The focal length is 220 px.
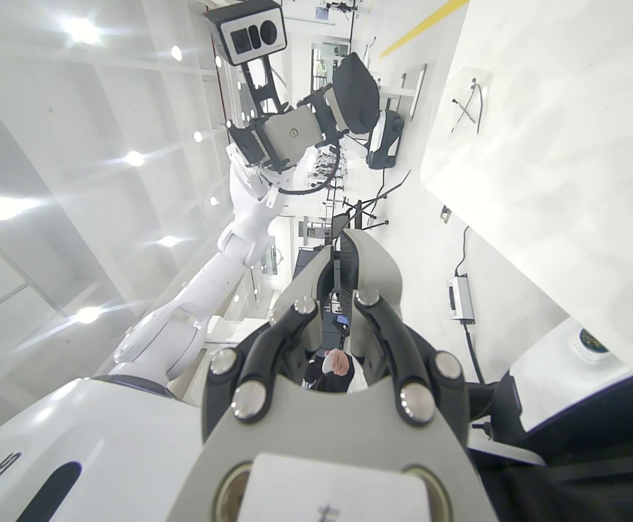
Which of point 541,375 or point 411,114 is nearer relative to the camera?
point 541,375

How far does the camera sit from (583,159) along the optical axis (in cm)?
19.9

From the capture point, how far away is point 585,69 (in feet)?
0.66

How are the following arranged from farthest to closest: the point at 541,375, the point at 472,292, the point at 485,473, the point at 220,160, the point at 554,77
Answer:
1. the point at 220,160
2. the point at 472,292
3. the point at 541,375
4. the point at 485,473
5. the point at 554,77

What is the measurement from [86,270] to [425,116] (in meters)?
6.40

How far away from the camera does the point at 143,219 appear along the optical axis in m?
5.05

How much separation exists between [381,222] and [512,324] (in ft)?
8.03

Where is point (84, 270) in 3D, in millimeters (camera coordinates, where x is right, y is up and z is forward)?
(-4883, -516, 4295)

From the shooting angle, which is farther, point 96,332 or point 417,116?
point 96,332

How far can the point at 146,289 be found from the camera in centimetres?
531.2

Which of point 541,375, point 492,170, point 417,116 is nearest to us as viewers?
point 492,170

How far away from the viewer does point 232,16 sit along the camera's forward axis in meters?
0.20

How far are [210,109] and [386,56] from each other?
5358 mm

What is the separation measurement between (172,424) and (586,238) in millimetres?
519

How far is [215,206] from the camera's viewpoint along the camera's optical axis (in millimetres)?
6886

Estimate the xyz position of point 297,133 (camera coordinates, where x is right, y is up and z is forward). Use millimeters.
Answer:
(-39, 116, 231)

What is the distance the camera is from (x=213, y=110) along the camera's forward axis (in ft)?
21.23

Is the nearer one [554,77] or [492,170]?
[554,77]

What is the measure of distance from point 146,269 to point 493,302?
6749mm

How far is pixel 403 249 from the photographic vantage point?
2396 mm

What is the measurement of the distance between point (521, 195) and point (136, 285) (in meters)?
6.90

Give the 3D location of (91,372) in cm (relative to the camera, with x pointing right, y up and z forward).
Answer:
(-470.0, -248.0, 423.0)

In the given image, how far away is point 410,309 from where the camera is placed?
82.40 inches
